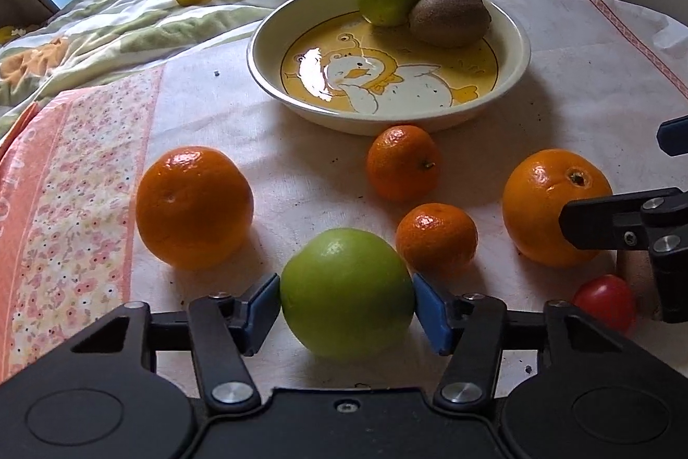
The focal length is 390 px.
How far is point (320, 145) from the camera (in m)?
0.240
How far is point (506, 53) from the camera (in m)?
0.254
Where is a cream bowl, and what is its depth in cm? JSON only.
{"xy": [317, 5], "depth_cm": 31.1}
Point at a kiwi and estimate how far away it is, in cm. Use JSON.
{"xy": [453, 17], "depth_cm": 25.3}
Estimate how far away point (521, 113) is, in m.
0.241
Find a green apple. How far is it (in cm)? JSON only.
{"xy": [346, 290], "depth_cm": 12.5}
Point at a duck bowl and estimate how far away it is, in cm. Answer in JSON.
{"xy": [352, 76], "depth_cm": 27.0}
